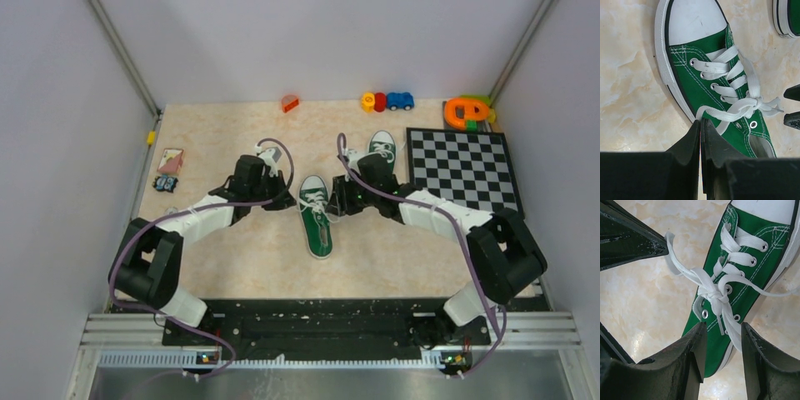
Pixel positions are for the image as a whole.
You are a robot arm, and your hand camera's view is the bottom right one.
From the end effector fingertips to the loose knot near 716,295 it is 3 cm.
